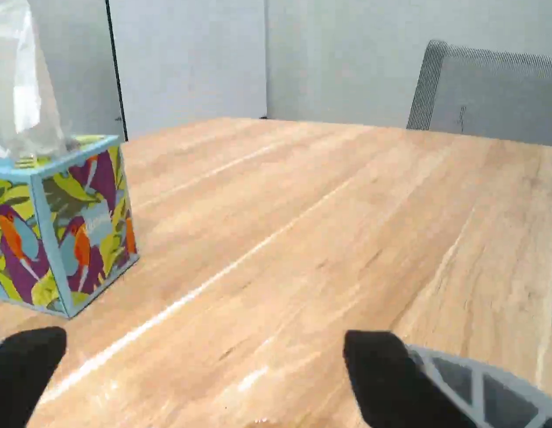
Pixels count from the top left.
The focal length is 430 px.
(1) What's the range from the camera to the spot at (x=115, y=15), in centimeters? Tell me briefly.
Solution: The distance from the camera to the spot at (x=115, y=15) is 185.2 cm.
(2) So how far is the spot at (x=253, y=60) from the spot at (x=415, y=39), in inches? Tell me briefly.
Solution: The straight-line distance between the spot at (x=253, y=60) and the spot at (x=415, y=39) is 38.9 in.
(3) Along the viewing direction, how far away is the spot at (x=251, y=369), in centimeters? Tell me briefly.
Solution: Along the camera's viewing axis, the spot at (x=251, y=369) is 29.1 cm out.
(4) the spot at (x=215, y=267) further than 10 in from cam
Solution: Yes
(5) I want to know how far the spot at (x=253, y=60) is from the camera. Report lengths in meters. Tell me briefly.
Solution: In camera coordinates, the spot at (x=253, y=60) has a depth of 2.768 m.
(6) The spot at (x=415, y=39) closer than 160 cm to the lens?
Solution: No
